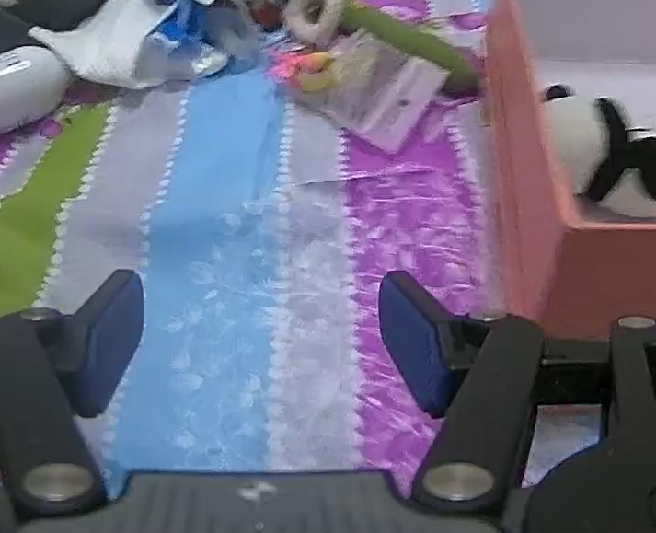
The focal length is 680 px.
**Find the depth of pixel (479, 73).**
47.0 centimetres.

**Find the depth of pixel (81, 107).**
49.0 centimetres.

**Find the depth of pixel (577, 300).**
25.0 centimetres.

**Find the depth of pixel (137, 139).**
45.8 centimetres.

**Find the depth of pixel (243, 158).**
43.7 centimetres.

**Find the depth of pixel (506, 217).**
36.0 centimetres.

